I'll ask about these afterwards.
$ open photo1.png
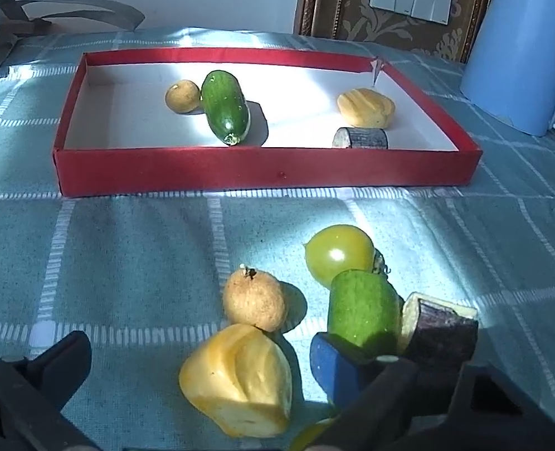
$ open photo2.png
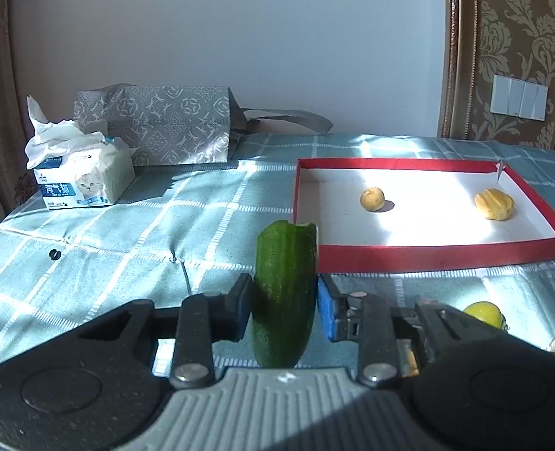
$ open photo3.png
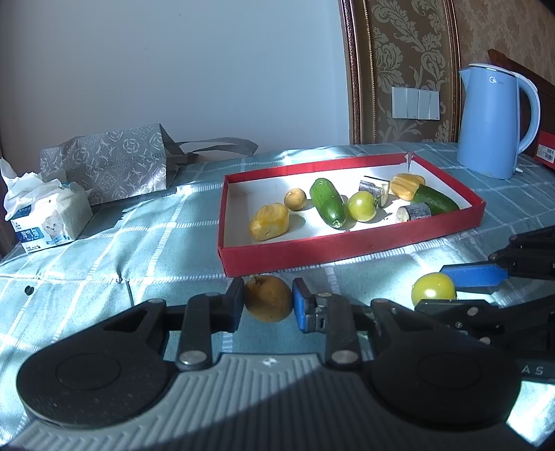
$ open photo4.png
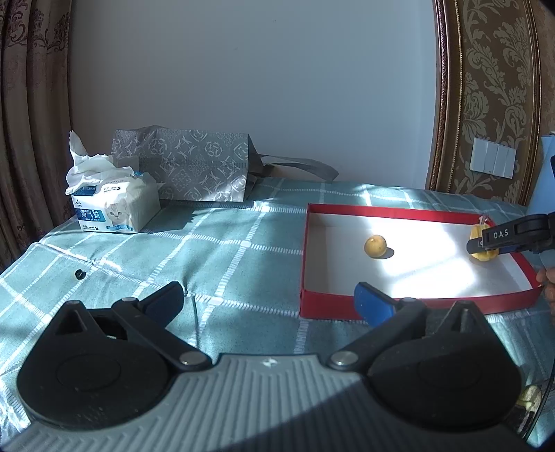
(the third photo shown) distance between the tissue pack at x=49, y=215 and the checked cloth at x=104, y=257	13 cm
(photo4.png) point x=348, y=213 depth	37 cm
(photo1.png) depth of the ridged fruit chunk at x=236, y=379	14 cm
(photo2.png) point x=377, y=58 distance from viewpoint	63 cm
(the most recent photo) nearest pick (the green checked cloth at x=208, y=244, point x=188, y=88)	the green checked cloth at x=208, y=244
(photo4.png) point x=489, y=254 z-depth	25 cm
